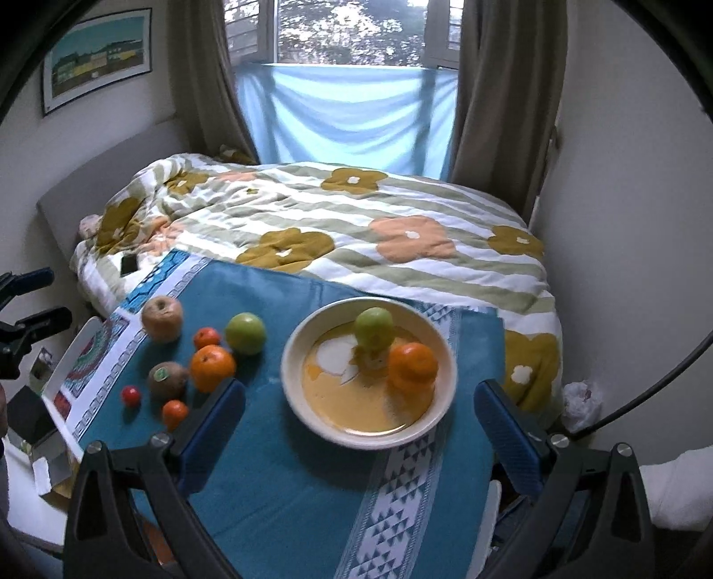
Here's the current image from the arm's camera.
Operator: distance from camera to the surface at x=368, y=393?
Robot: I'd say 31 centimetres.
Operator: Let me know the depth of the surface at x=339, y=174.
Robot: Somewhere near 116 centimetres.
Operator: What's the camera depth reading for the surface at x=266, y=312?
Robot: Looks like 39 centimetres.
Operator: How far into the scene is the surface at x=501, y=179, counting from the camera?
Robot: Looks like 116 centimetres.
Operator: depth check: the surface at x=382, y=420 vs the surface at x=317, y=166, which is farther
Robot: I'd go with the surface at x=317, y=166.
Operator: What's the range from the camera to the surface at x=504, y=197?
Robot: 121 centimetres.
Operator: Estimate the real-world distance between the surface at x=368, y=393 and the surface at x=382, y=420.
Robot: The distance is about 4 centimetres.
